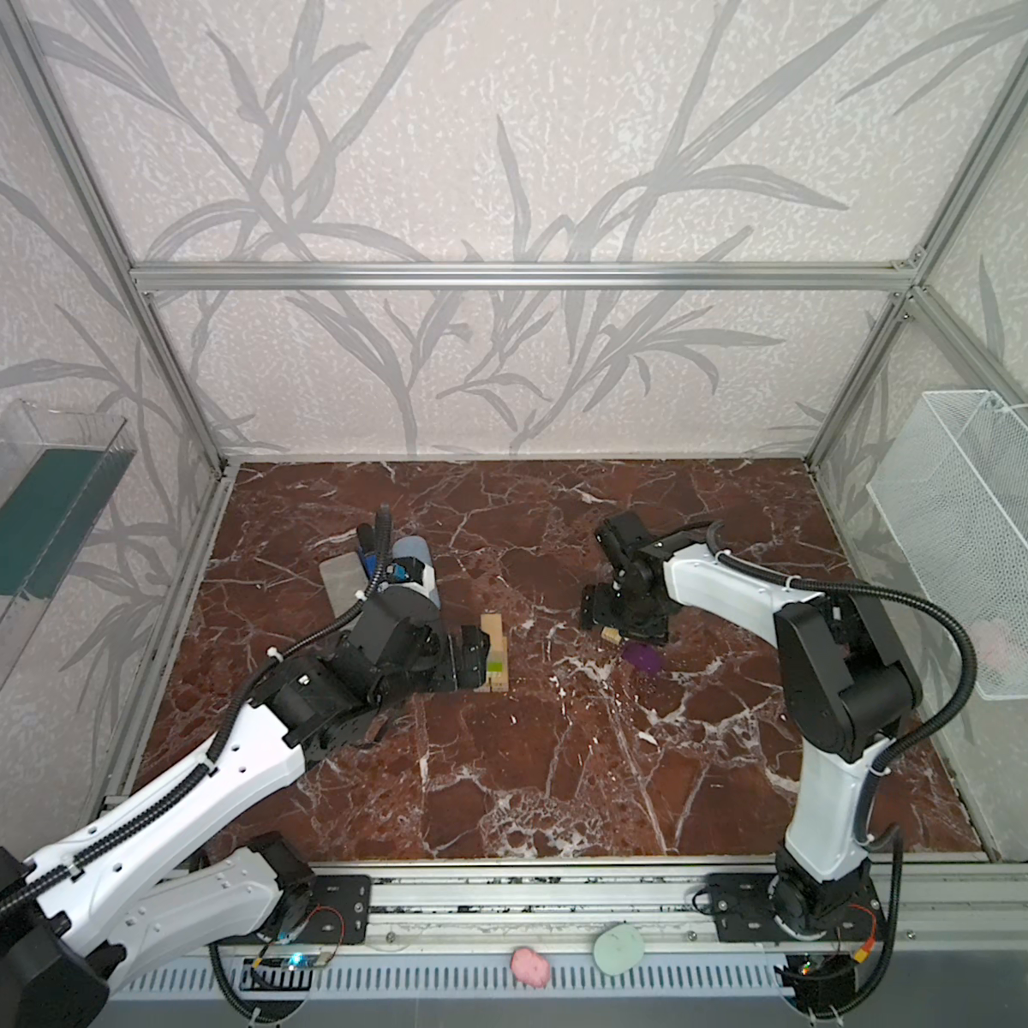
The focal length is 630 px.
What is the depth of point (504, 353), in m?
1.105
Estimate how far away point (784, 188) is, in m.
0.895
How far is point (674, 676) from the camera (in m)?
0.955
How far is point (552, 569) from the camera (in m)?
1.082
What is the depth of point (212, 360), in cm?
110.0
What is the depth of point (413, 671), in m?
0.638
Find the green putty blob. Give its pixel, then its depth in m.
(618, 948), 0.707 m
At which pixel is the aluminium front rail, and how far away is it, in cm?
(472, 903), 77.0 cm
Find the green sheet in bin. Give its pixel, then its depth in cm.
(29, 544), 63.9 cm
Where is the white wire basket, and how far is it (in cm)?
(1009, 595), 80.3 cm
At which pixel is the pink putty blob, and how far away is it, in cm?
(531, 969), 69.4 cm
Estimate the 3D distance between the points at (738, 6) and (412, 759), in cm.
102.4
